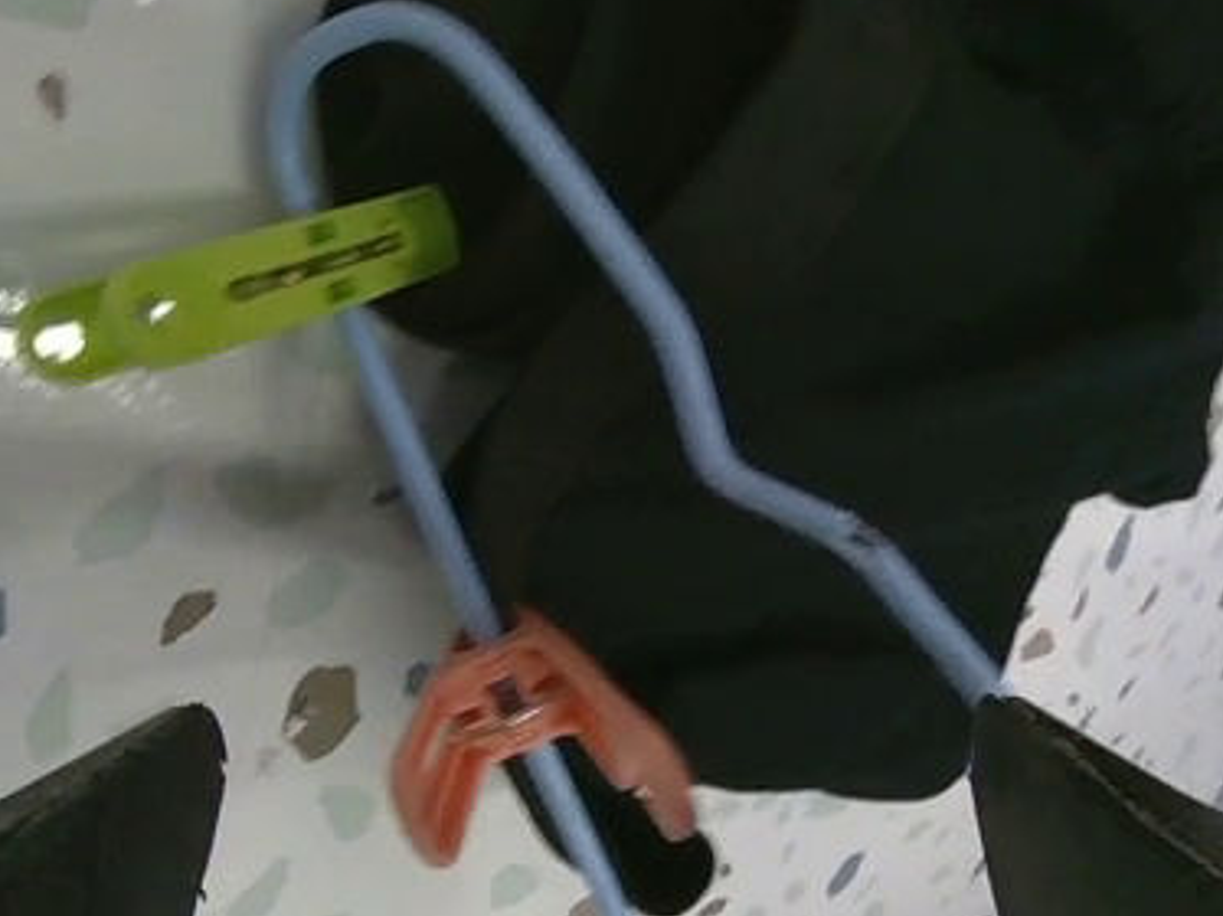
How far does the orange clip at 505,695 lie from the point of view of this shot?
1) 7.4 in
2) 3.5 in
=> 1
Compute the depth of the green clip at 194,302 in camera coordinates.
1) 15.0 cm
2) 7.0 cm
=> 1
